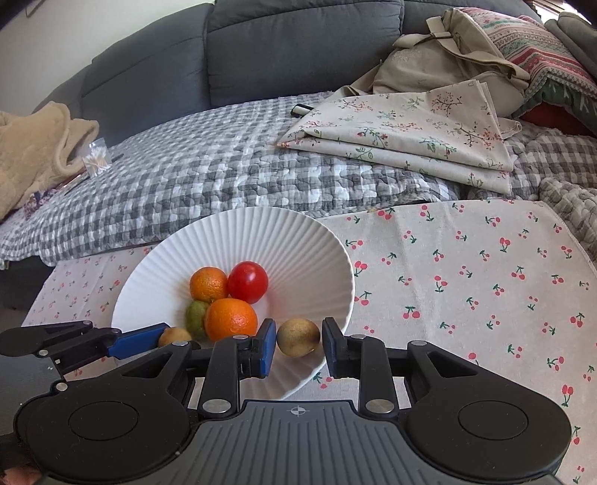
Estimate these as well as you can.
Of the yellowish round fruit @ (299, 337) and the spot at (381, 78), the one with the larger depth is the spot at (381, 78).
Of the spot at (277, 188) and the spot at (250, 36), the one with the larger depth is the spot at (250, 36).
Of the spot at (174, 134) and the spot at (156, 215), the one with the larger depth is the spot at (174, 134).
Of the spot at (486, 334) and the spot at (424, 129), the one with the larger depth is the spot at (424, 129).
The yellowish round fruit @ (299, 337) lies at a distance from the spot at (424, 129) of about 351 mm.
Straight-line distance, the spot at (277, 188) to the spot at (156, 215): 173 mm.
